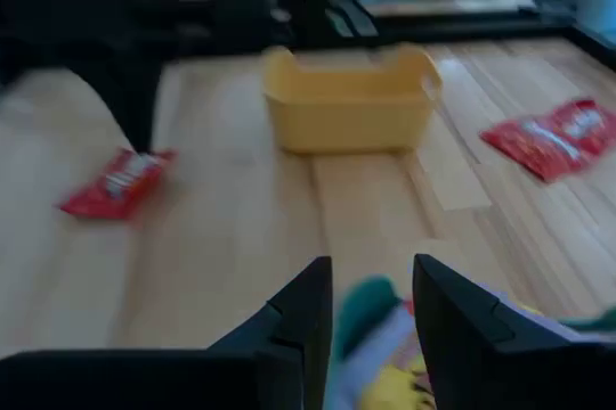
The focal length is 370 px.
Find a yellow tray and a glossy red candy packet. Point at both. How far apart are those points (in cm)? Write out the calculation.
Yellow tray: at (346, 109), depth ≈ 29.1 cm
Glossy red candy packet: at (108, 198), depth ≈ 28.7 cm
Difference across the image ≈ 19.8 cm
Depth difference = 29.1 - 28.7 = 0.4 cm
Distance = √(difference across the image² + depth difference²) = √(19.8² + 0.4²) = 19.8 cm
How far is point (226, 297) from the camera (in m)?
0.23
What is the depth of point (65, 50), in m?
0.21
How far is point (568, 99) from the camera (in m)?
0.41
